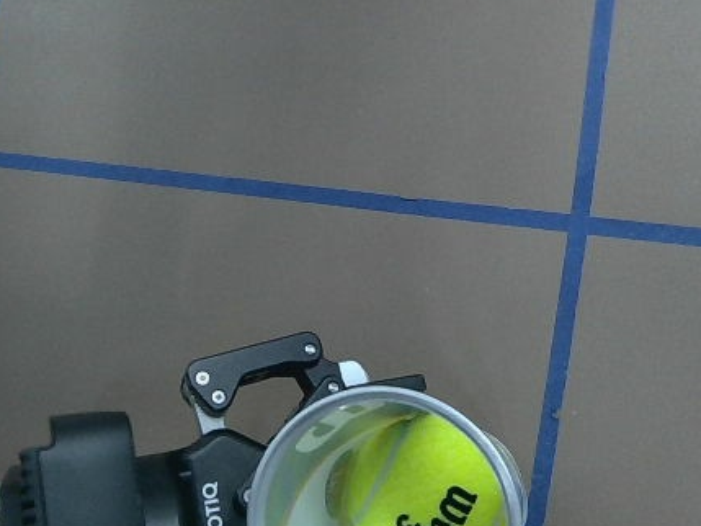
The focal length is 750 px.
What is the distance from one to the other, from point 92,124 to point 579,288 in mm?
318

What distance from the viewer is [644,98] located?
0.419m

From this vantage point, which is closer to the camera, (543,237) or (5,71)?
(543,237)

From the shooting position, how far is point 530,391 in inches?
16.06

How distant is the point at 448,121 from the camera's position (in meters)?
0.439

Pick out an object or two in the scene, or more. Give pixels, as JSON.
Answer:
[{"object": "yellow-green felt tennis ball", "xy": [428, 521]}]

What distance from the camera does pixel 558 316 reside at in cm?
41.1

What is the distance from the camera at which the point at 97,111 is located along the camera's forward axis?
0.489 m

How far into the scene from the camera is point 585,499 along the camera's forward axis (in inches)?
15.51

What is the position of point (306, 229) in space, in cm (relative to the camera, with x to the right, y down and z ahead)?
(-2.6, -2.0, 44.7)

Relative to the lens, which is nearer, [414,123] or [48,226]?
[414,123]

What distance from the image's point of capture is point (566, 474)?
0.398 metres

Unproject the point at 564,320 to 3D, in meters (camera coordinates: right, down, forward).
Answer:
(0.115, 0.031, 0.410)

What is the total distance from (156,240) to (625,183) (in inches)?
10.84

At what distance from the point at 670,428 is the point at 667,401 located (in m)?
0.014

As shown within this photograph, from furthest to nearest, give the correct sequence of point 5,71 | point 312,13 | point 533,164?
point 5,71
point 312,13
point 533,164

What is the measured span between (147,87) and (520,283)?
0.863ft

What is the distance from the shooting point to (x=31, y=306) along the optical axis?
18.83 inches
